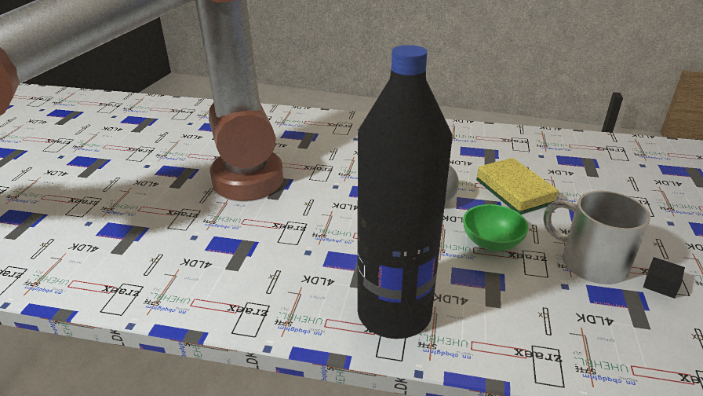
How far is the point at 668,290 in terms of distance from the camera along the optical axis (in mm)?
636

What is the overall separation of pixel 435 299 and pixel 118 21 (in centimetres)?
48.6

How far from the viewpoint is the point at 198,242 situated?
28.73 inches

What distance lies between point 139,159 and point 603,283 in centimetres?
75.1

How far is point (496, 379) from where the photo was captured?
0.54 m

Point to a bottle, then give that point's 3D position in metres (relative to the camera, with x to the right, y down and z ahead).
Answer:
(401, 199), at (0.046, 0.002, 0.482)

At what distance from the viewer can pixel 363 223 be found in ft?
1.72

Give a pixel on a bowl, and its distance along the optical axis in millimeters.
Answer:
(495, 227), 746 millimeters

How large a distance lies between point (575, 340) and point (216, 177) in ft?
1.77

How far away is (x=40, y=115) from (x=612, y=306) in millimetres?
1077

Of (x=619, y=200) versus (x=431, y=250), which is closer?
(x=431, y=250)

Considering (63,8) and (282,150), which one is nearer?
(63,8)

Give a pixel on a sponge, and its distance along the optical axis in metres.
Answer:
(516, 185), 0.796 metres

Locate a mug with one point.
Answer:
(599, 241)

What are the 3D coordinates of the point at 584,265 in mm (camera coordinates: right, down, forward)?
(290, 84, 656)

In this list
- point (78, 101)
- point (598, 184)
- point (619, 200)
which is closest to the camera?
point (619, 200)

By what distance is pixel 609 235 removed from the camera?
2.029 ft

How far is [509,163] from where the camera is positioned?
0.85 metres

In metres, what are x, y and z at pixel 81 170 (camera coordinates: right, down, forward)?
(-0.456, -0.047, 0.891)

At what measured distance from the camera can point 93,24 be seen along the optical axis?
57.3 cm

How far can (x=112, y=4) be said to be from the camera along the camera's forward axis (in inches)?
22.79
